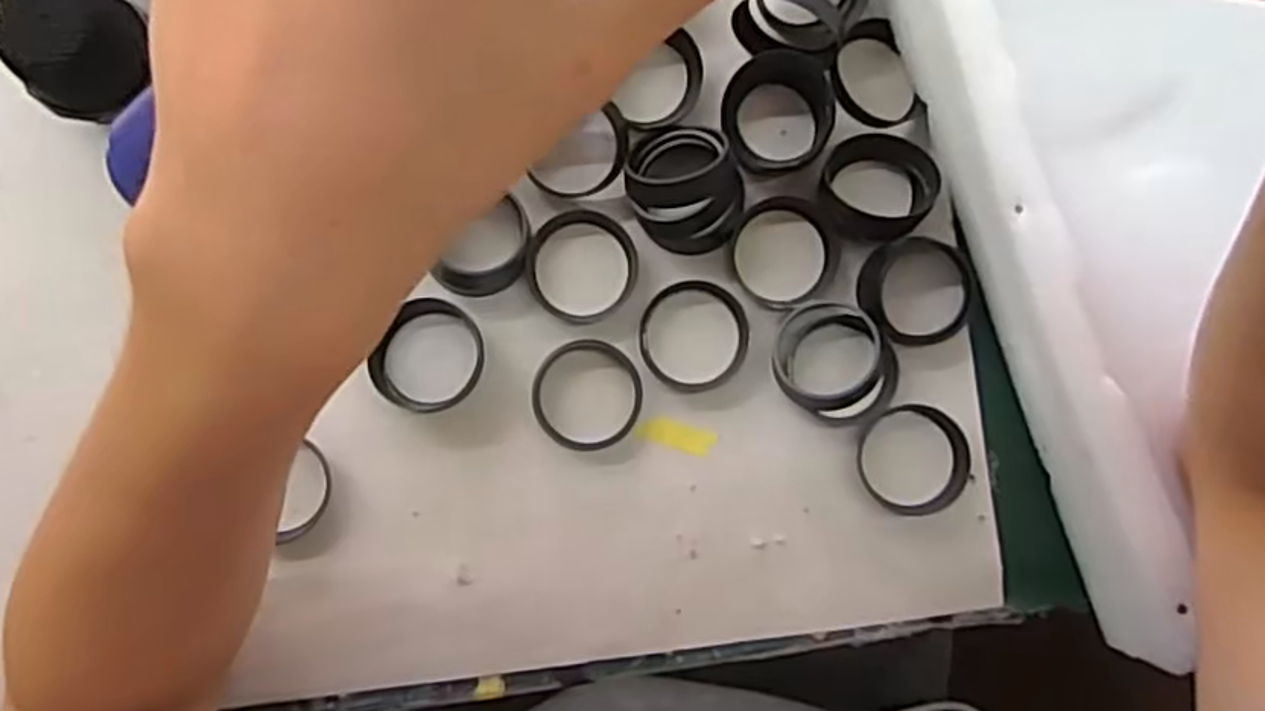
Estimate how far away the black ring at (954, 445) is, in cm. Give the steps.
Opposite edges: (855, 457), (971, 457)
Physical size ≈ 4.7 cm
Apparent size = 971 − 855 = 116 px
Focal length ≈ 930 px
Depth = focal length × physical size / apparent size = 930 × 4.7 / 116 = 37.7 cm
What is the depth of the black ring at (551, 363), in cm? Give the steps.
Opposite edges: (530, 395), (643, 395)
Physical size ≈ 4.5 cm
Apparent size = 643 − 530 = 113 px
Depth = focal length × physical size / apparent size = 930 × 4.5 / 113 = 37.0 cm
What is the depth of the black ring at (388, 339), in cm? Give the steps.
Opposite edges: (367, 360), (485, 360)
Physical size ≈ 4.6 cm
Apparent size = 485 − 367 = 118 px
Depth = focal length × physical size / apparent size = 930 × 4.6 / 118 = 36.3 cm
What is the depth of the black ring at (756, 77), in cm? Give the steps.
Opposite edges: (778, 50), (778, 174)
Physical size ≈ 5.0 cm
Apparent size = 174 − 50 = 124 px
Depth = focal length × physical size / apparent size = 930 × 5.0 / 124 = 37.5 cm
